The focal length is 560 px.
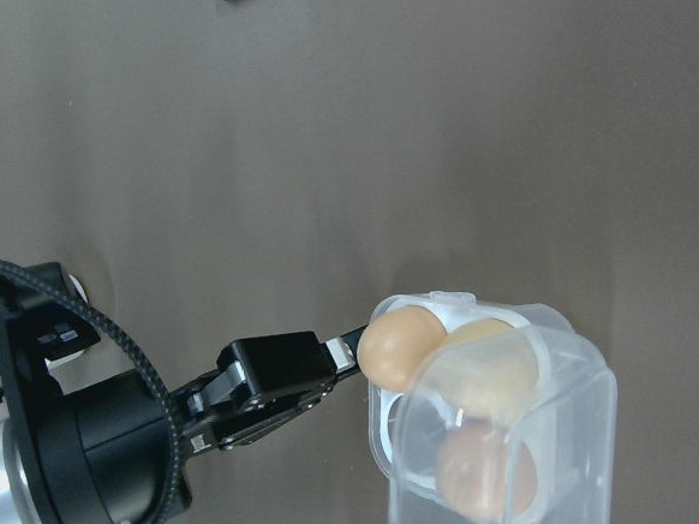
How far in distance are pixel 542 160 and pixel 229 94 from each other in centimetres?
25.4

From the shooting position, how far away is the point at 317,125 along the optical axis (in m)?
0.37

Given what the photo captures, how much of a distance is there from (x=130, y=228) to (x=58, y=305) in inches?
12.01

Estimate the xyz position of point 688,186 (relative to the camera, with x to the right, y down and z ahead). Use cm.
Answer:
(14.1, -3.1, 23.2)

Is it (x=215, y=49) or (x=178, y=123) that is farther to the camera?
(x=178, y=123)

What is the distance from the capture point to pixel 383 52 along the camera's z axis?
328mm

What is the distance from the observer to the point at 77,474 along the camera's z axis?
0.714 feet

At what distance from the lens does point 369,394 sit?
0.35 meters

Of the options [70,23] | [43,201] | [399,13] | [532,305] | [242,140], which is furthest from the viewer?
[43,201]

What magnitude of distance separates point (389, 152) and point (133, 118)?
1.007 feet

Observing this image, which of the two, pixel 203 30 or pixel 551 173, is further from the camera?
pixel 203 30

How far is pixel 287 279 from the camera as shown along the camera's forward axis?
15.76 inches

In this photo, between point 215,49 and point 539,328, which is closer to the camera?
point 539,328

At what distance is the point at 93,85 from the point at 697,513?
60.5 centimetres

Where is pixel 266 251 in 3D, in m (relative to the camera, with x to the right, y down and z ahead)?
(-0.062, -0.008, 0.414)

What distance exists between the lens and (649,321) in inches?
9.61

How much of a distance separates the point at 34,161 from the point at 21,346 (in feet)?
1.77

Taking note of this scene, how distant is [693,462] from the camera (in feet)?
0.77

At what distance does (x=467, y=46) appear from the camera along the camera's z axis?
0.959 feet

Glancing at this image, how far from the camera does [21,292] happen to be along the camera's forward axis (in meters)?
0.24

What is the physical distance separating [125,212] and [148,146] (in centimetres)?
7.9

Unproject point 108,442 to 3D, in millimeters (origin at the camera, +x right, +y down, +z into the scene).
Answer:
(-98, 73, 224)

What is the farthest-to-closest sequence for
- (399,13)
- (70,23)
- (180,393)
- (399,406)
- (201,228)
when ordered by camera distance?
1. (70,23)
2. (201,228)
3. (399,13)
4. (180,393)
5. (399,406)
